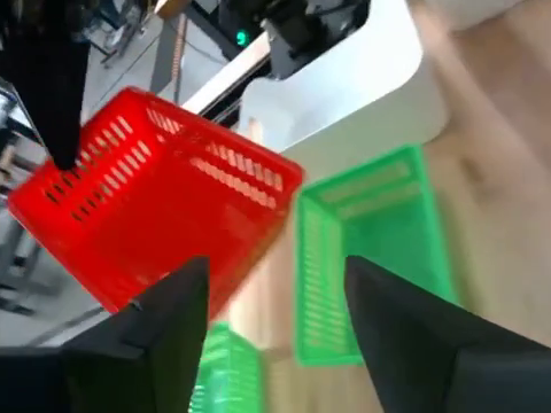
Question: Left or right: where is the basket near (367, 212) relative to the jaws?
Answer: right

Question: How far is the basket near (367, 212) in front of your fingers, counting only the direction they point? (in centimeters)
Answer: 23.8 cm

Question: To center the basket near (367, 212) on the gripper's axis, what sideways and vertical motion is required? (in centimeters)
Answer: right by 10.3 cm, then down by 6.9 cm

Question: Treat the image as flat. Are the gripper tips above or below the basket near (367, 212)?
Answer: below

